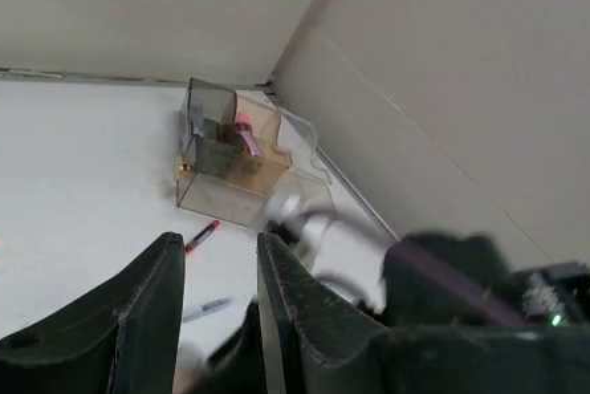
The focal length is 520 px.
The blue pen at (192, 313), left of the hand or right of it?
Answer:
left
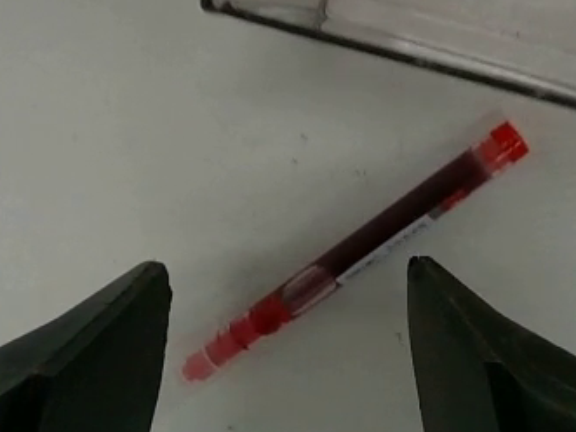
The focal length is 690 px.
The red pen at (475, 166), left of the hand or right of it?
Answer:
right
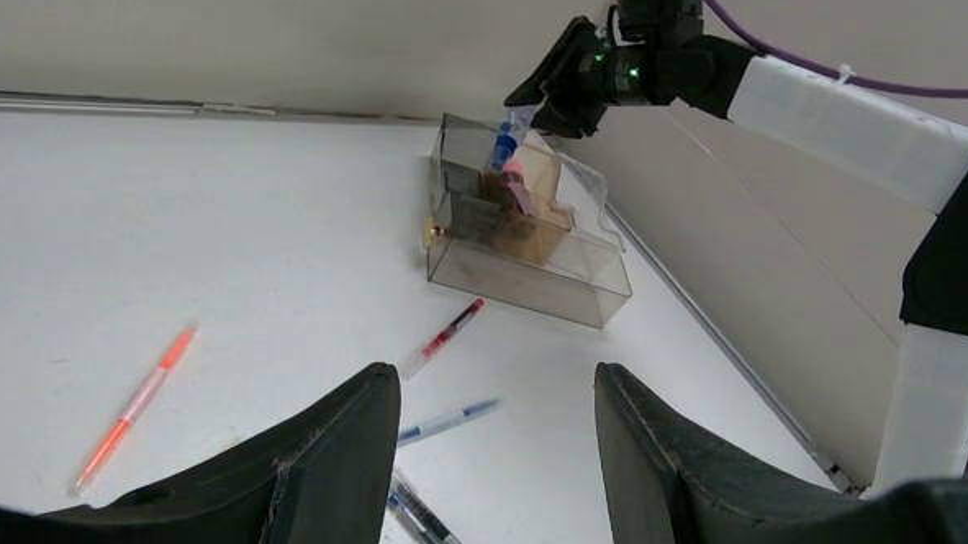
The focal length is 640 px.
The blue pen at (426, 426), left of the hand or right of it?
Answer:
left
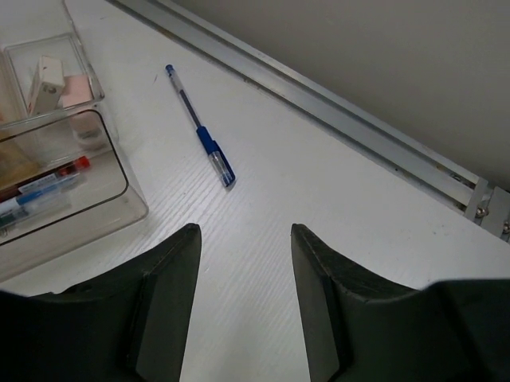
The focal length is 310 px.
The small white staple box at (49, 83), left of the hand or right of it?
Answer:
left
